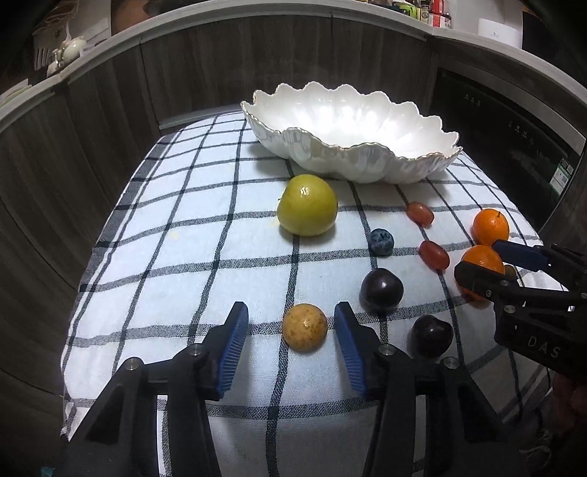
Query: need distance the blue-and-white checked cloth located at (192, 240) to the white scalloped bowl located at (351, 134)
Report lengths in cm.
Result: Approximately 28.5cm
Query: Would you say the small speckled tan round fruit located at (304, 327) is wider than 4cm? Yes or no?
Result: No
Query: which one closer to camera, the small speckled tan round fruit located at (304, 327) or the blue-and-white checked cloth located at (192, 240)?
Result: The small speckled tan round fruit
